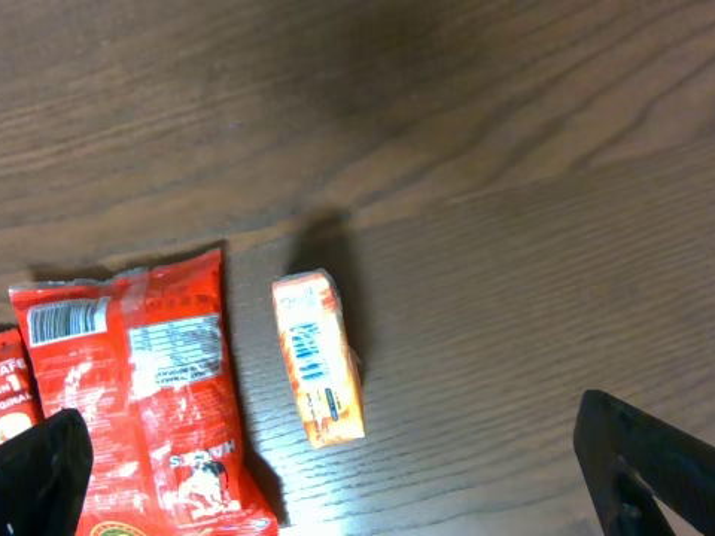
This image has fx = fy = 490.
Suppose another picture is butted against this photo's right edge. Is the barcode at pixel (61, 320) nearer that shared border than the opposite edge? No.
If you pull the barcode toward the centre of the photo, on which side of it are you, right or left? Right.
